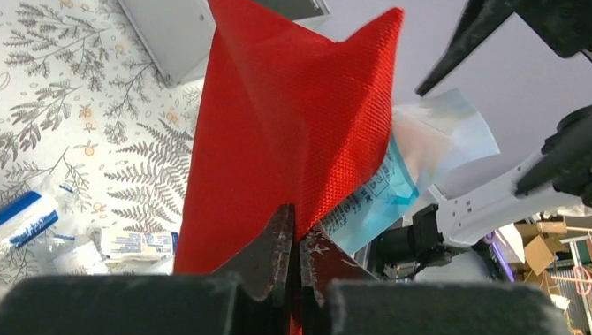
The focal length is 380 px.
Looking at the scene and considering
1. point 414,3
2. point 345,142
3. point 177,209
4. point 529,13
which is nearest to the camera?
point 345,142

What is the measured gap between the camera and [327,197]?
111mm

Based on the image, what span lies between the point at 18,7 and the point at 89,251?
0.25 meters

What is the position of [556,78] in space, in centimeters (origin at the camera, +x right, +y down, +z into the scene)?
(48.5, -16.6, 69.4)

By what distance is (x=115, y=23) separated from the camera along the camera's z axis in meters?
0.44

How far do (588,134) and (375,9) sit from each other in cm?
60.4

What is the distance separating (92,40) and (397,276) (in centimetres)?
59.1

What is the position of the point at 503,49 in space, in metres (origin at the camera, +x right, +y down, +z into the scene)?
(0.381, -0.216, 0.687)

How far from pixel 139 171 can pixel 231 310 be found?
403 mm

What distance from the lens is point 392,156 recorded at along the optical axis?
129 millimetres

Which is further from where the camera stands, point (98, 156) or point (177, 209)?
point (177, 209)

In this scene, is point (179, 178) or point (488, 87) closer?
point (179, 178)

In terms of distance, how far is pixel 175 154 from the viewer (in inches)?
17.45

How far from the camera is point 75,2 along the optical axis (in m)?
0.42

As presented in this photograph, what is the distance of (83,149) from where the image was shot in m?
0.37

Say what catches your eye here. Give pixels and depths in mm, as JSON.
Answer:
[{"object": "glossy packet", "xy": [419, 149], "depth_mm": 128}, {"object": "red pouch", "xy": [286, 101], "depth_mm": 115}]

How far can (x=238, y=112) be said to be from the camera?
0.443 ft

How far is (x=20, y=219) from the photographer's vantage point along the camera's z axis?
0.29m
